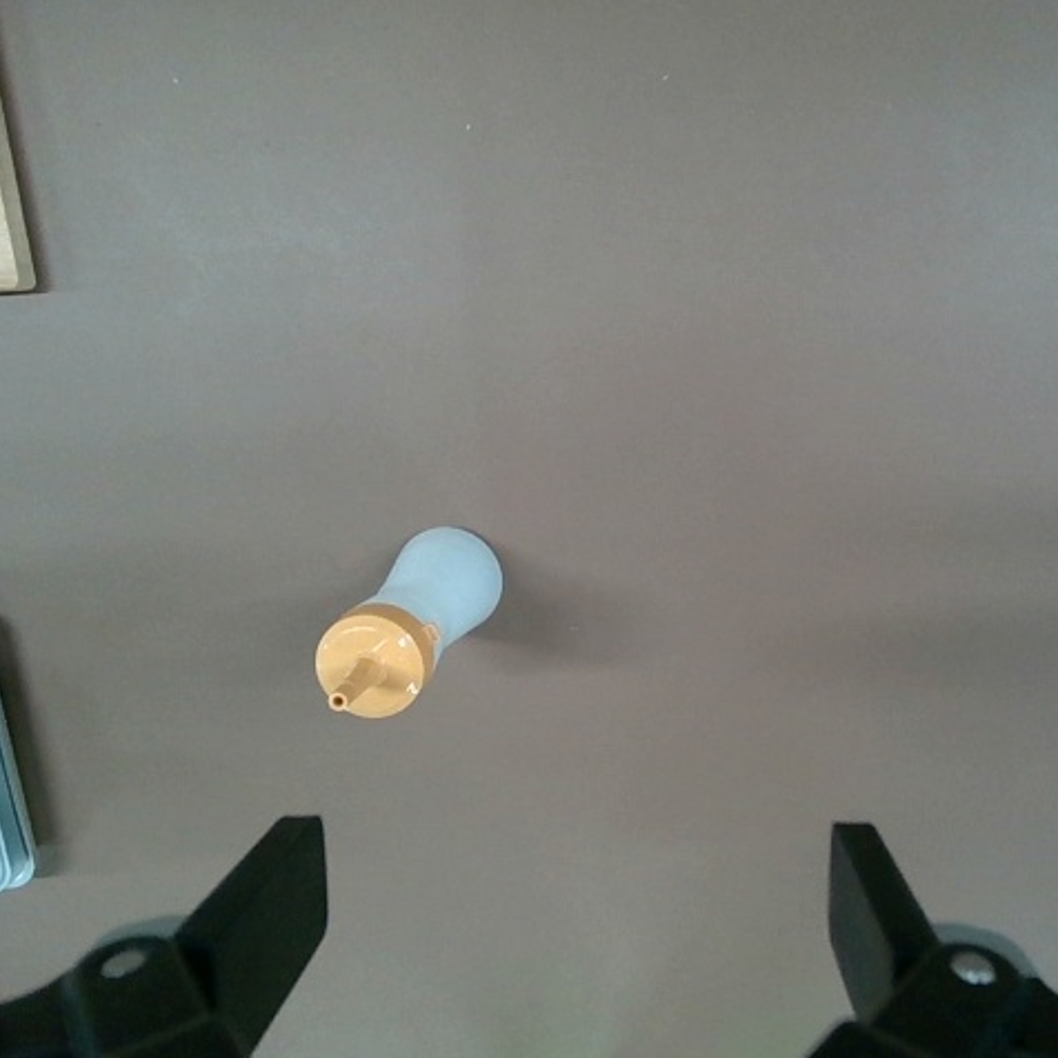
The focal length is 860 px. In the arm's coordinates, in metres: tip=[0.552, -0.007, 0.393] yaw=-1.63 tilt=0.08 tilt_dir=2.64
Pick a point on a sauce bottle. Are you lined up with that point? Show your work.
Sauce bottle: pixel (407, 623)
Spot straight below the gripper: (639, 505)
Offset right in the image ≈ -0.108 m
Offset up in the image ≈ -0.034 m
Image right, in the arm's axes = (cos(yaw), sin(yaw)) = (cos(-1.63), sin(-1.63)) = (-0.059, -0.998)
Image up, in the arm's axes = (-sin(yaw), cos(yaw)) = (0.998, -0.059)
Move = offset right × image right + offset up × image up = -0.108 × (-0.059, -0.998) + (-0.034) × (0.998, -0.059) = (-0.028, 0.110) m
Target = tip + move = (0.552, -0.007) + (-0.028, 0.110) = (0.524, 0.103) m
Distance to move = √((-0.028)² + 0.110²) = 0.114 m
Lined up (within 0.02 m)? 0.114 ≥ 0.02, so no
